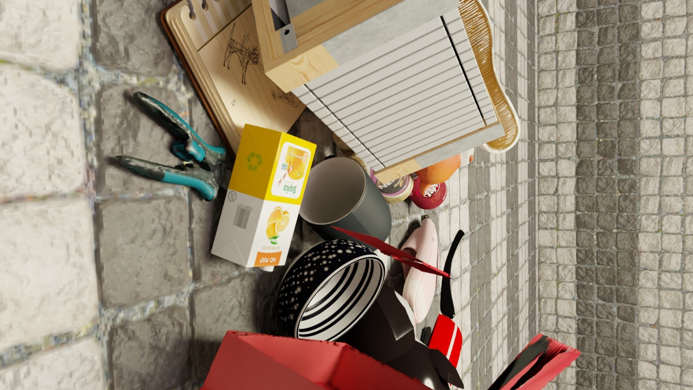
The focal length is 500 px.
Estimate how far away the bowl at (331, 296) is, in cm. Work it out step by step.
Opposite edges: (278, 288), (381, 288)
Physical size parallel to the image plane ≈ 10.8 cm
Size in pixels = 381 - 278 = 103 px
Distance = focal length × physical size / size in pixels = 500 × 10.8 / 103 = 52.4 cm
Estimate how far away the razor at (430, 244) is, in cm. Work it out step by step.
Opposite edges: (428, 216), (428, 264)
Physical size parallel to the image plane ≈ 9.1 cm
Size in pixels = 264 - 216 = 48 px
Distance = focal length × physical size / size in pixels = 500 × 9.1 / 48 = 94.8 cm
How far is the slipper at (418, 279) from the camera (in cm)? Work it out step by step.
Opposite edges: (422, 219), (422, 321)
Physical size parallel to the image plane ≈ 16.9 cm
Size in pixels = 321 - 219 = 102 px
Distance = focal length × physical size / size in pixels = 500 × 16.9 / 102 = 82.8 cm
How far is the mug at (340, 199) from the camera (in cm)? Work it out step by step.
Opposite edges: (299, 212), (390, 212)
Physical size parallel to the image plane ≈ 10.5 cm
Size in pixels = 390 - 299 = 91 px
Distance = focal length × physical size / size in pixels = 500 × 10.5 / 91 = 57.7 cm
